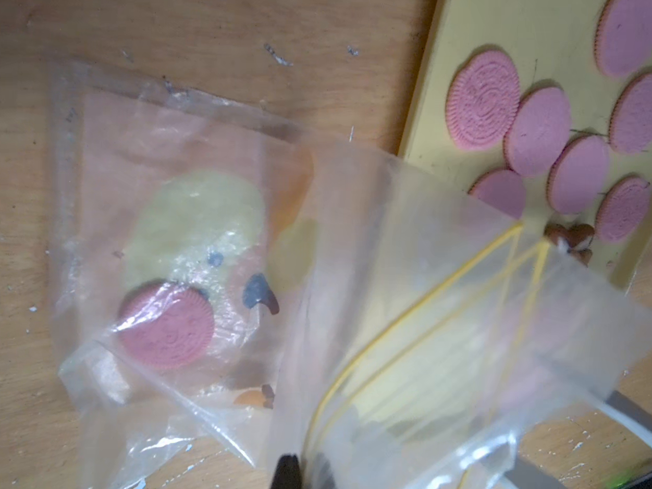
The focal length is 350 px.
Relative to the camera, the point at x=100, y=246 sits at a depth of 139 millimetres.
The estimated depth of the point at x=89, y=479 from the camera is 170 millimetres.
The depth of the point at x=520, y=4 is 186 millimetres.
The point at x=153, y=338 and the point at x=100, y=246 sit about 48 millimetres from each other.
The z-distance from the camera to the point at x=194, y=16 is 131 millimetres.
A straight line from the point at x=42, y=27 to the point at x=194, y=16 would be 50 millimetres long.
Between the point at x=42, y=27 and the point at x=153, y=338, the object deeper in the scene is the point at x=153, y=338.
The range from the camera to the point at x=202, y=258 is 159 millimetres.
